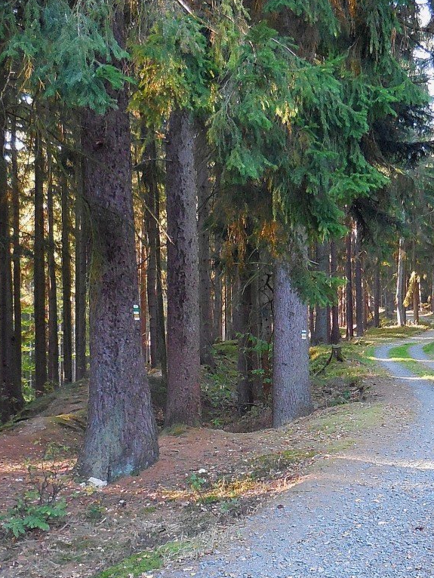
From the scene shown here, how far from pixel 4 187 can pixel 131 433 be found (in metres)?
5.50

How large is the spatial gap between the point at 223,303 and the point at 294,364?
22329 mm

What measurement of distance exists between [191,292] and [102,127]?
402 cm

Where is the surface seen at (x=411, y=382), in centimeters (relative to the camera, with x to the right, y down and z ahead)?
(537, 260, 1712)

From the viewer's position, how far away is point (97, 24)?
7108 mm

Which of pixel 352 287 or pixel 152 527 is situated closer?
pixel 152 527

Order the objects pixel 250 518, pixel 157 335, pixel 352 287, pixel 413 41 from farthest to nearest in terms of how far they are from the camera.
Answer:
pixel 352 287
pixel 157 335
pixel 413 41
pixel 250 518

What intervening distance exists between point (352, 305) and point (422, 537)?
3207 centimetres

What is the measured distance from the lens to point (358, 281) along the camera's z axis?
3632 centimetres

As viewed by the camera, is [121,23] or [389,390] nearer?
[121,23]

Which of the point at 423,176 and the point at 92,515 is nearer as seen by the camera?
the point at 92,515

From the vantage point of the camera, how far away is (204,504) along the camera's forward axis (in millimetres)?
7586

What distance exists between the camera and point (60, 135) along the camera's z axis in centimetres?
930

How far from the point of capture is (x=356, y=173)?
8878 mm

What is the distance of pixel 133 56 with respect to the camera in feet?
23.0

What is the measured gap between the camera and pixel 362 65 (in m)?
11.0

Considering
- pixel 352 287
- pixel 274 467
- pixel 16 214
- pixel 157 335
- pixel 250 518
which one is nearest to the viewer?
pixel 250 518

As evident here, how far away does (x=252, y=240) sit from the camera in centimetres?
1209

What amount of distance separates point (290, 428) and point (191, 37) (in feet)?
22.9

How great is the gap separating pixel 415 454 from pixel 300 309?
4514 mm

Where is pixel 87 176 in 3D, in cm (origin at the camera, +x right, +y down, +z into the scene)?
(-172, -147, 908)

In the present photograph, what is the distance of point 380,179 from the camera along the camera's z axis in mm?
8795

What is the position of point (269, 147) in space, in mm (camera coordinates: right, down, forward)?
(678, -1738, 8357)
